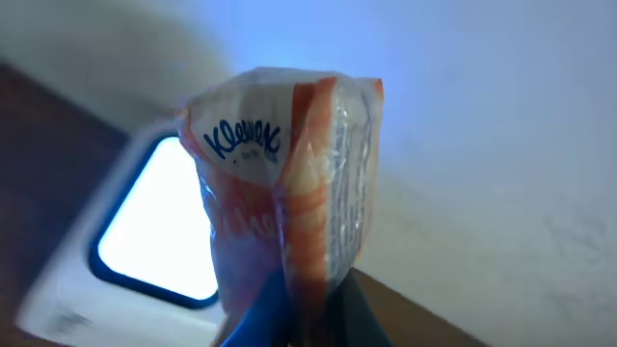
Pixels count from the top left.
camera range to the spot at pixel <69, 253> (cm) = 14.0
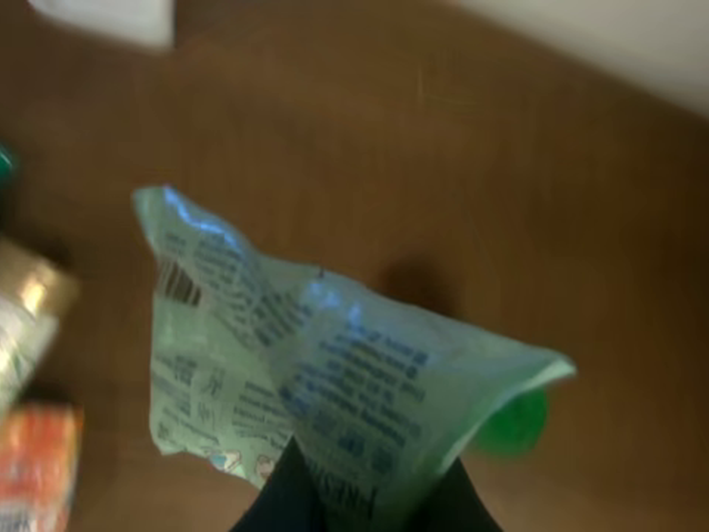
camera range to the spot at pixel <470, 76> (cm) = 42.7
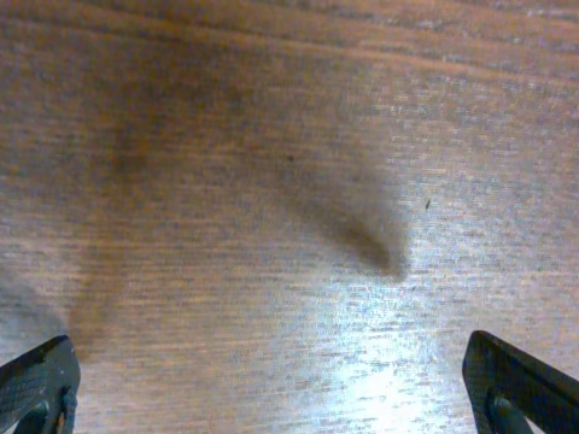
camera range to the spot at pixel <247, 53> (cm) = 7.9
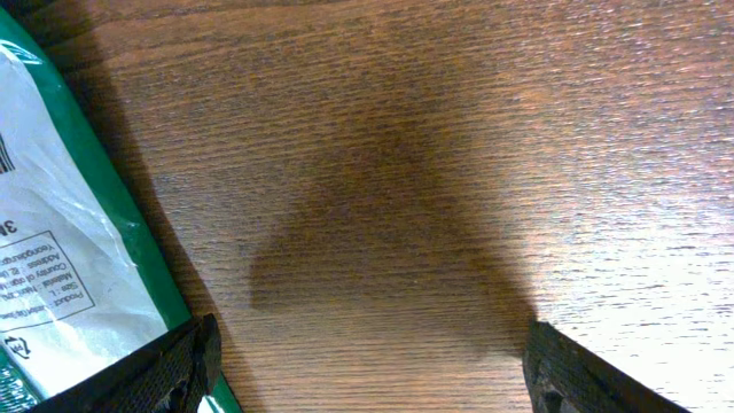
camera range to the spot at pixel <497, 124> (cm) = 8.1
